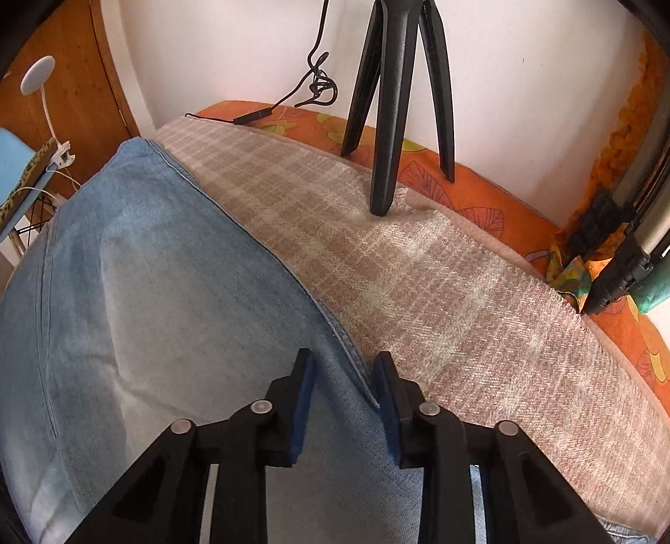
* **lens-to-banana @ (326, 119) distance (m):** Not in view.
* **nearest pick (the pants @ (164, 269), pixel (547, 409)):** pixel (547, 409)
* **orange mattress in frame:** Yes.
